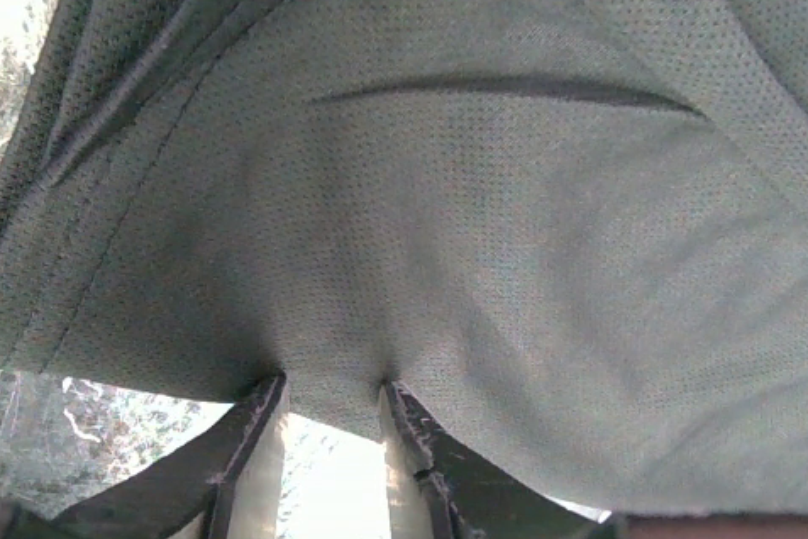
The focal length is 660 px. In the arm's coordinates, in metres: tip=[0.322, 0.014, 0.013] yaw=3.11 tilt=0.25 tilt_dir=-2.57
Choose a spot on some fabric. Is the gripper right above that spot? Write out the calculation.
Fabric: at (529, 160)
Where the gripper would land: (328, 391)
Gap right in the picture ~ 0.038 m
Gap up in the picture ~ 0.053 m
Picture right, in the arm's axes = (cos(yaw), sin(yaw)) = (cos(3.11), sin(3.11)) = (-1.000, 0.032)
Picture up, in the arm's axes = (-sin(yaw), cos(yaw)) = (-0.032, -1.000)
Move = gap right * picture right + gap up * picture up = 0.038 * (-1.000, 0.032) + 0.053 * (-0.032, -1.000) = (-0.040, -0.052) m
Goal = tip + move = (0.322, 0.014) + (-0.040, -0.052) = (0.282, -0.038) m
Length of the move = sqrt((-0.040)**2 + (-0.052)**2) = 0.066 m
Lined up (within 0.02 m)? 0.066 >= 0.02, so no
